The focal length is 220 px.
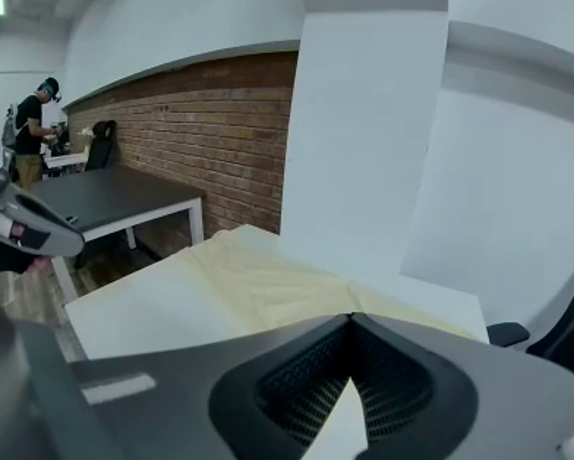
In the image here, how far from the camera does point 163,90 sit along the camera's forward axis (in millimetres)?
1254

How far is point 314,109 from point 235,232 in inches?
18.77

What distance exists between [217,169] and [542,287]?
1.55 meters

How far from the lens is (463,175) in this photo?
1.765 ft

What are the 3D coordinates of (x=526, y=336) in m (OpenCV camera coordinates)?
(0.731, 0.386, 0.418)

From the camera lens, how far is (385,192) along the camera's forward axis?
1.749ft

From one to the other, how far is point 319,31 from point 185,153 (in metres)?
1.03

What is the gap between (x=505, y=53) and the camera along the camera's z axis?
31.0 cm

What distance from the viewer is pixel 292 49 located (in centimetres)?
67.4

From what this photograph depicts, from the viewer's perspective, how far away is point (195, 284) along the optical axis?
20.58 inches

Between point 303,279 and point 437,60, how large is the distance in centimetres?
64.1

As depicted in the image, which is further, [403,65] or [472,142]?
[472,142]

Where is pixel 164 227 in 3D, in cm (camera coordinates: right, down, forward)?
(-90.2, -0.3, 163.0)

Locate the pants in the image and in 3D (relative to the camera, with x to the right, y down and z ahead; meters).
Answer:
(252, 276), at (-0.087, 0.114, 0.567)

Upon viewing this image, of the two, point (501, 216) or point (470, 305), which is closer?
point (470, 305)

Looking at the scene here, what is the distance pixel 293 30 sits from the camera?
0.58 metres

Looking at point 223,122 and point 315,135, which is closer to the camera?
point 315,135

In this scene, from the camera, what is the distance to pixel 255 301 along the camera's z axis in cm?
48.6
